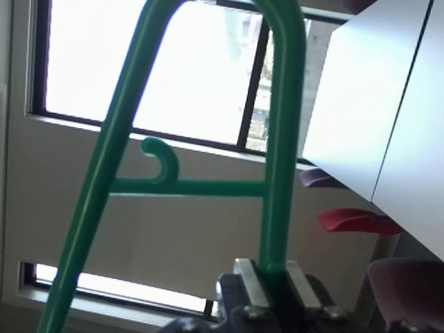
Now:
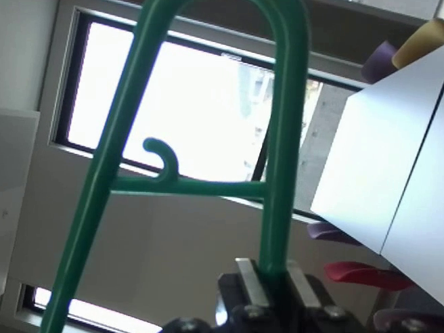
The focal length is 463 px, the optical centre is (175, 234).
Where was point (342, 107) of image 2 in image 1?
[327, 41]
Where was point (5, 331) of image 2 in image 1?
[10, 310]
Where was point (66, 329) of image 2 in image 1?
[73, 305]
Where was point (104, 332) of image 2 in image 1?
[109, 300]
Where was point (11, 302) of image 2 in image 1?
[11, 280]
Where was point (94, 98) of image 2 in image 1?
[67, 62]
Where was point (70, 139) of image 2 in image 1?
[48, 108]
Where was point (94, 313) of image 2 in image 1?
[99, 283]
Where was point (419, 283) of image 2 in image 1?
[411, 233]
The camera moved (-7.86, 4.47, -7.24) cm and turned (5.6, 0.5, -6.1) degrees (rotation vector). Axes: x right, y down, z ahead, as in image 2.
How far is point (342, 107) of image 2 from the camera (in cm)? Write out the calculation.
Same point in image 1: (327, 41)
Lens distortion: small
Without the rotation = (327, 41) rotated by (-5.6, -0.5, 6.1) degrees = (334, 109)
Shift in x = 334 − 342 = -8 px, too small to triangulate
Estimated depth ≈ 340.7 cm
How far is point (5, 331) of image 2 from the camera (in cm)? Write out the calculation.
Same point in image 1: (10, 310)
Lens distortion: small
Without the rotation = (10, 310) rotated by (-5.6, -0.5, 6.1) degrees = (-8, 339)
Shift in x = -8 − 5 = -13 px
Pixels from centre = -8 − 175 = -183 px
Depth = (focal length × move right − pixels from centre × move ahead) / shift = (463 × (-7.86) − (-183) × (-7.24)) / (-13) = (-3639.18 − 1324.92) / (-13) = -4964.1 / (-13) = 381.9 cm
